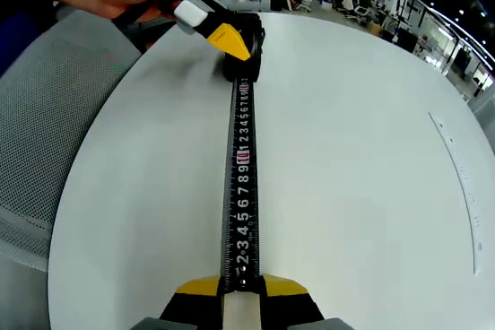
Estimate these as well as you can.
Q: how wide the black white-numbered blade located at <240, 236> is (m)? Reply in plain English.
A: The black white-numbered blade located at <240, 236> measures 0.023 m across.
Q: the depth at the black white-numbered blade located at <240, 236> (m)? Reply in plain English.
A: The image puts the black white-numbered blade located at <240, 236> at a depth of 0.121 m.
